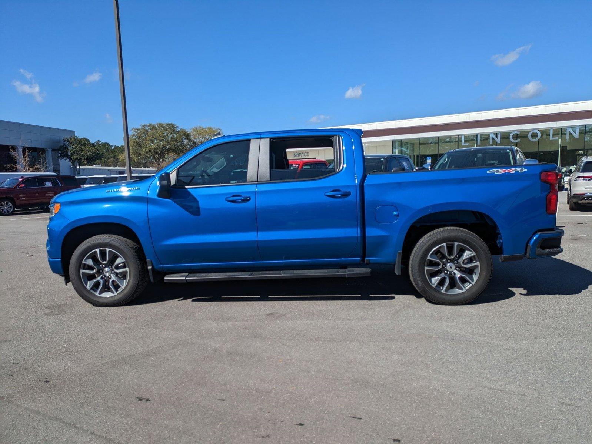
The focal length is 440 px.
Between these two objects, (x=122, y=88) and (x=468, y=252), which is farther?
(x=122, y=88)

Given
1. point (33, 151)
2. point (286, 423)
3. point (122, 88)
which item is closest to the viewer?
point (286, 423)

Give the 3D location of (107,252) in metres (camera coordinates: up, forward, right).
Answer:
(-0.36, 5.20, -2.22)

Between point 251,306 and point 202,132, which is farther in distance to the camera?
point 202,132

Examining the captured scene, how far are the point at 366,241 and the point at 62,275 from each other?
3746mm

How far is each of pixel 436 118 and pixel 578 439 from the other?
3390 centimetres

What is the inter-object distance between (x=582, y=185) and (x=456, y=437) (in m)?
13.7

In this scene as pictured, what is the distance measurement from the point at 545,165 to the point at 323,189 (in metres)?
2.49

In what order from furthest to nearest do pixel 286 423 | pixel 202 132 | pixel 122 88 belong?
pixel 202 132
pixel 122 88
pixel 286 423

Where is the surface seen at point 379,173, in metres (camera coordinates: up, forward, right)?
(0.55, 5.01, 0.95)

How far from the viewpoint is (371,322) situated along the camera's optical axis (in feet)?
14.8

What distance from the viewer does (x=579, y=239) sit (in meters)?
8.99

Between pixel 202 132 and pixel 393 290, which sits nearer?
pixel 393 290

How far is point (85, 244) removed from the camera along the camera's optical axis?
5.20 m

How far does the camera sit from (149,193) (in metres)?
5.12

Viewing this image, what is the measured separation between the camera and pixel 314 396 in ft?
10.1

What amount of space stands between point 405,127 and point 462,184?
101 ft

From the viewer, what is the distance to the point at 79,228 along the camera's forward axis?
17.5 ft

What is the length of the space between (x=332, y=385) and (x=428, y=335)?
1342 millimetres

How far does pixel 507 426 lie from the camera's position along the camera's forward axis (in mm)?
2680

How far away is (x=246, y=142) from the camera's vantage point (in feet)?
17.3

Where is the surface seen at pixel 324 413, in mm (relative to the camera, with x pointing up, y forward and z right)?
(-1245, 2863, 186)

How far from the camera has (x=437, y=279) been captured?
4961mm
